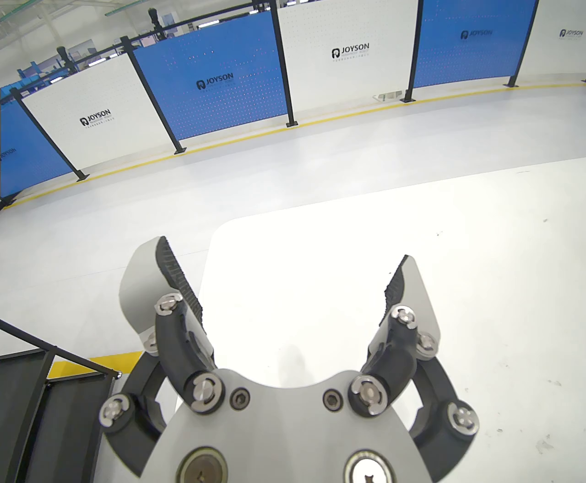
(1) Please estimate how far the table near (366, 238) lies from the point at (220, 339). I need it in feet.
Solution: About 0.9 ft
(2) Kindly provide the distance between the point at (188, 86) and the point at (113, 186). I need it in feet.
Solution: About 4.2 ft
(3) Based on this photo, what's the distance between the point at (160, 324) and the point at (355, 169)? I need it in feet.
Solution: About 6.1 ft
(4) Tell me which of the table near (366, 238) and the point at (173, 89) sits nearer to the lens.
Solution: The table near (366, 238)
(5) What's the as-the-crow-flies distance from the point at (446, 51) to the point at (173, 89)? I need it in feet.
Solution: About 9.4 ft
